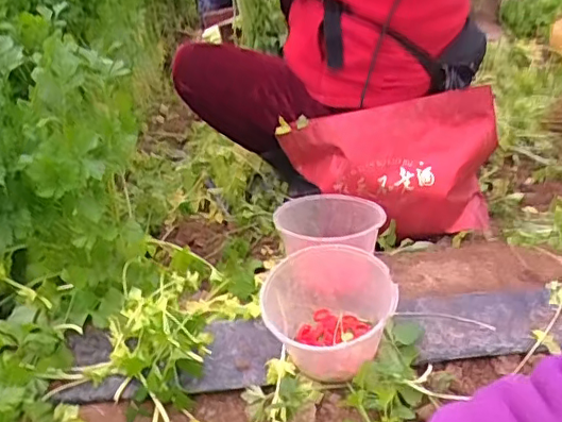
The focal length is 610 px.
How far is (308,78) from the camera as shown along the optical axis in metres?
1.181

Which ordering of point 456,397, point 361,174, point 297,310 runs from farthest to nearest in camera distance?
point 361,174, point 297,310, point 456,397

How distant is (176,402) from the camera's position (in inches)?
30.19

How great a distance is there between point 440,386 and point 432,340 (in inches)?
2.54

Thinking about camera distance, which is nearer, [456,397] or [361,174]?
[456,397]

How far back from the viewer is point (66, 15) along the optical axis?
1.540 m

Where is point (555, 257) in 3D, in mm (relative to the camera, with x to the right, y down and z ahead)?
(418, 71, 915)

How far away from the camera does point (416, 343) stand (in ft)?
2.540

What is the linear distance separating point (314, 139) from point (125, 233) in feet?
1.200

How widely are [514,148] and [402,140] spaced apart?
23.28 inches

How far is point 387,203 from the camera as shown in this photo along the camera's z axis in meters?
1.054

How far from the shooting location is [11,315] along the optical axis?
821 millimetres

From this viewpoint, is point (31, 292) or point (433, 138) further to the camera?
point (433, 138)

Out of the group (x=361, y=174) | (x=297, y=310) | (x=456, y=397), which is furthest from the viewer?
(x=361, y=174)

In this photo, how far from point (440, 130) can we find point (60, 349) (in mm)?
706

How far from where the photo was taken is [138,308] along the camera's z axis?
0.803 m

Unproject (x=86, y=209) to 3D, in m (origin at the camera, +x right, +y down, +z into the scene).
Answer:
(-0.266, -0.001, 0.836)

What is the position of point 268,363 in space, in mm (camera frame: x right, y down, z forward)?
(-16, 196, 779)

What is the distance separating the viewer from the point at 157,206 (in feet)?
4.315

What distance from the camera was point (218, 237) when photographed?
123.3 cm

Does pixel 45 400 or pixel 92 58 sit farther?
pixel 92 58

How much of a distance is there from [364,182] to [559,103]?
0.911 m

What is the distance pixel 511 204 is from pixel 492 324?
22.02 inches
